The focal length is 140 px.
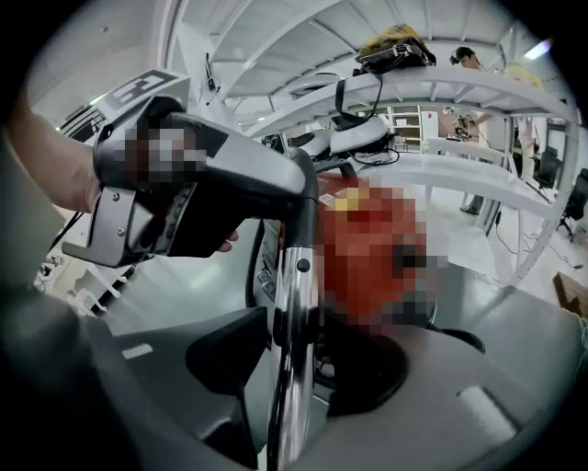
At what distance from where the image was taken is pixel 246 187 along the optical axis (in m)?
0.078

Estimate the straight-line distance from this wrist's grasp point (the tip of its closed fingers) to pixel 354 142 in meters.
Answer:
0.688

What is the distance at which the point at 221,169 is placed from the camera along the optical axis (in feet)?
0.217

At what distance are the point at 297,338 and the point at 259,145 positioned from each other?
0.409 feet

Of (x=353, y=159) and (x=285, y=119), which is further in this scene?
(x=285, y=119)

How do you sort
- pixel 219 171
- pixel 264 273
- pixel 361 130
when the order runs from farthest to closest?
pixel 361 130
pixel 264 273
pixel 219 171

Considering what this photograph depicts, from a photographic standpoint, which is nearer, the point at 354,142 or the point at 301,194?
the point at 301,194

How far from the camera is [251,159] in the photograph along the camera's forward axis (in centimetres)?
7.3

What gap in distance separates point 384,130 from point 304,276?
824 mm

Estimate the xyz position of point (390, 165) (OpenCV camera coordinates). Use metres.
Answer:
(0.433, -0.329, 0.503)

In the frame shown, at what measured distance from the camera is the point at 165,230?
9.9 centimetres

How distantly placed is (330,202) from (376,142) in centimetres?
63.5

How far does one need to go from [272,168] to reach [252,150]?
1.7cm

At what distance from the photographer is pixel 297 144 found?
2.615 ft

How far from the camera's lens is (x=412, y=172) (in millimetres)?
407

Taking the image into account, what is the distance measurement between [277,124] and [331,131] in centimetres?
38.8

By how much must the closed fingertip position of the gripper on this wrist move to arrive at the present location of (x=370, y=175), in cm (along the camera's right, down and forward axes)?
(33.9, -32.8, 41.9)

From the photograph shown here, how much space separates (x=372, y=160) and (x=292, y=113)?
497mm

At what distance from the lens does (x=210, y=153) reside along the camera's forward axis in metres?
0.061

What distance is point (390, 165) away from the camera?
0.506 m

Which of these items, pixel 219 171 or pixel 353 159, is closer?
pixel 219 171

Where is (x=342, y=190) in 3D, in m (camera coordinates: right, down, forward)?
(0.074, -0.073, 0.200)

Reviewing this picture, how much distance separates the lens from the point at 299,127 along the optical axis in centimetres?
116.9

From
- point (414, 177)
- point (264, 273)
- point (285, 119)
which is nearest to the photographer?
point (264, 273)

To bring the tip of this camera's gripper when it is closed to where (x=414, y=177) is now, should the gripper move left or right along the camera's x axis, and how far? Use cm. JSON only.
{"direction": "right", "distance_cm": 47.5}

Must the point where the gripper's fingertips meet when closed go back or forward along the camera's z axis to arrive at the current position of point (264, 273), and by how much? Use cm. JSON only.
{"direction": "forward", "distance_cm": 14.0}

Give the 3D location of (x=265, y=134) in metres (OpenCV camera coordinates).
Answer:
(-0.271, -0.970, 1.102)
